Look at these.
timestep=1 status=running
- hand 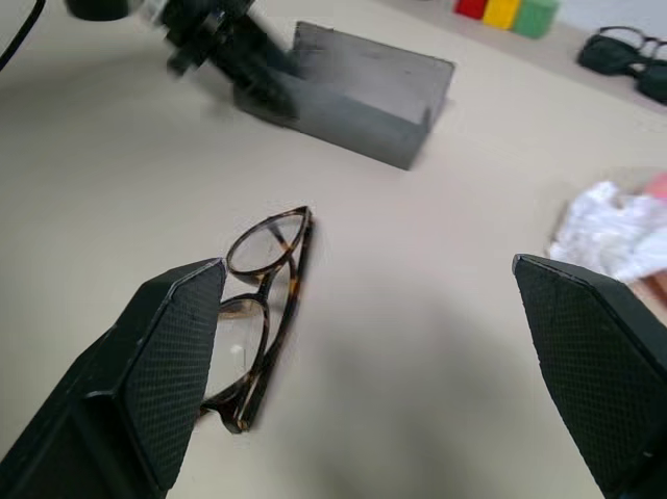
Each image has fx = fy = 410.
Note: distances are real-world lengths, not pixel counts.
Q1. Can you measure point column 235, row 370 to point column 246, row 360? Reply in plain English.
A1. About 0.6 centimeters.

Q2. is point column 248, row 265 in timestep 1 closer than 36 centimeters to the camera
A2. Yes.

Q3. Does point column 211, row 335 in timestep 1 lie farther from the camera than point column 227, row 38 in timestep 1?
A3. No.

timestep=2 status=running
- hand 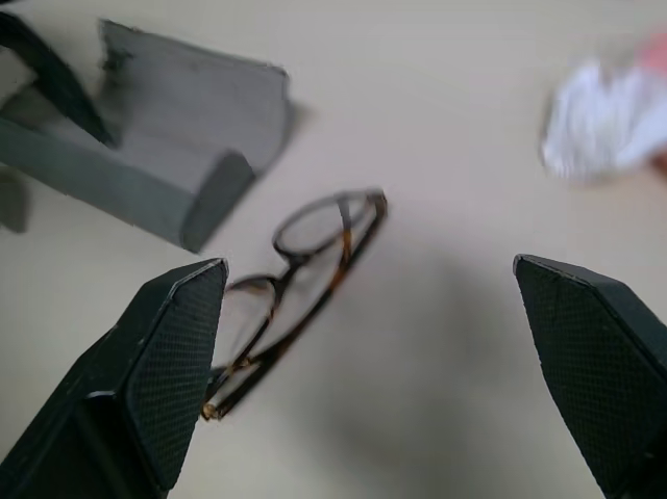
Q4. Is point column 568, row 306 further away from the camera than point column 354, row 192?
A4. No.

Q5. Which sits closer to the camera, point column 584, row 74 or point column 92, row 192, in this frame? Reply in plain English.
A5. Point column 92, row 192.

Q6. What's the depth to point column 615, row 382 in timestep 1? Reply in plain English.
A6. The depth is 6.6 centimeters.

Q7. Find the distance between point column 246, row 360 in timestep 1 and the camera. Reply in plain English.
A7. Around 19.1 centimeters.

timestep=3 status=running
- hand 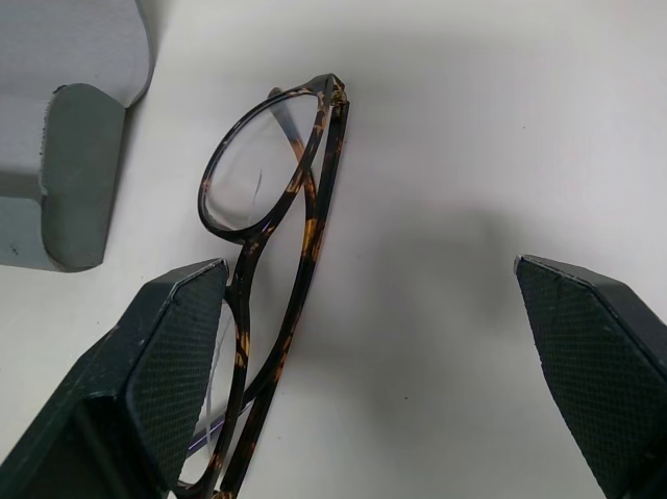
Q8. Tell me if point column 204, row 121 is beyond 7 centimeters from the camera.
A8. Yes.

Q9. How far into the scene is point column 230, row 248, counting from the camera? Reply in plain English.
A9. I'd estimate 13.4 centimeters.

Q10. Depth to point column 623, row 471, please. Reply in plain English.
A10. It's roughly 6.4 centimeters from the lens.

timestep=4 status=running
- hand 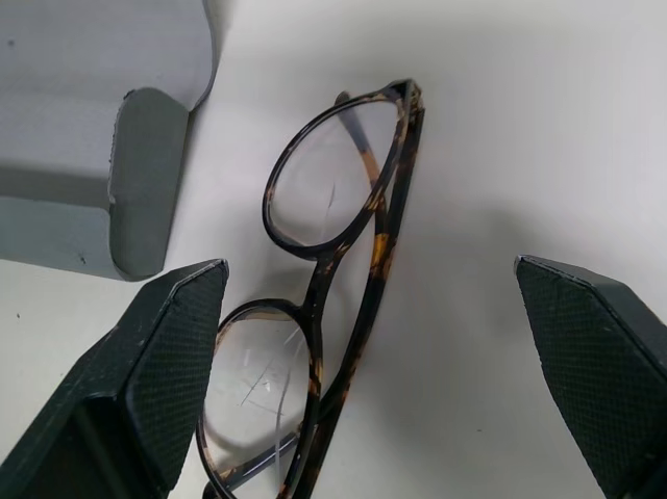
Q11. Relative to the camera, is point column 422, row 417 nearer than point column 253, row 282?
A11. Yes.

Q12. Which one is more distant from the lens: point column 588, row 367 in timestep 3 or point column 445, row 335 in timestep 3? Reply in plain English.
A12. Point column 445, row 335 in timestep 3 is deeper.

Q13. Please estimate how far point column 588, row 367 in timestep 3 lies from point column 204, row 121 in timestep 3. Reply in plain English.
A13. Looks like 13.5 centimeters.

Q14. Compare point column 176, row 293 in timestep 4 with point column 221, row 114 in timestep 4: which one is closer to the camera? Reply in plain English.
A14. Point column 176, row 293 in timestep 4 is in front.

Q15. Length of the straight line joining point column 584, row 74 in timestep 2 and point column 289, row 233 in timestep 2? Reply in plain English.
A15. That's roughly 19.9 centimeters.

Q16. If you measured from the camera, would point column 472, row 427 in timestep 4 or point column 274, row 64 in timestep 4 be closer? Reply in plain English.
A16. Should be point column 472, row 427 in timestep 4.

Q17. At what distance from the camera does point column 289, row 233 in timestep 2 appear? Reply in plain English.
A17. It's roughly 21.4 centimeters from the lens.

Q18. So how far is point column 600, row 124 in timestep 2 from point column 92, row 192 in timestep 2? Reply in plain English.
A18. Roughly 26.2 centimeters in a straight line.

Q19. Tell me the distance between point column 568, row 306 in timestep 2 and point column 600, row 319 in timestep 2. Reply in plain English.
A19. ~0.9 centimeters

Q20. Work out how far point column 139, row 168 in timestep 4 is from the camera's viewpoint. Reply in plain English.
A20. It's 12.6 centimeters away.

